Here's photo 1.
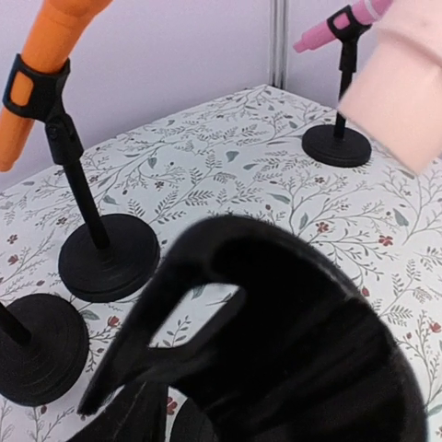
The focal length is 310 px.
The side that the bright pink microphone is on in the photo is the right.
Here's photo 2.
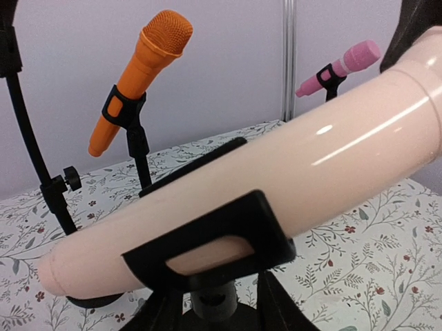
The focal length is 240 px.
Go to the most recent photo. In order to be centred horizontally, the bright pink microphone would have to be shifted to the left.
